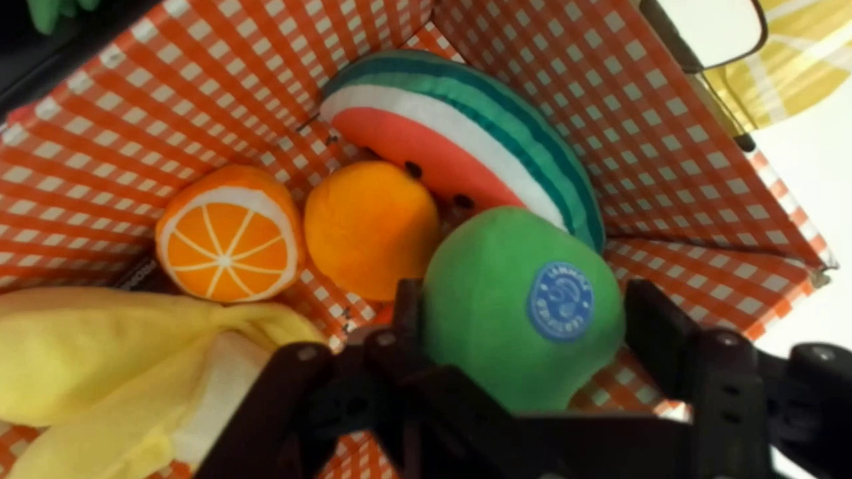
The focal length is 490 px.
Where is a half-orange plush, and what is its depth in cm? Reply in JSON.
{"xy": [229, 225], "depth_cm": 17.7}
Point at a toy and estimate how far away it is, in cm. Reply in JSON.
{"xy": [522, 295], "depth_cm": 13.7}
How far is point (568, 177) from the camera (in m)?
0.173
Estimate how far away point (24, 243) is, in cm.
15.5
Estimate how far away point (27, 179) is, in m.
0.135
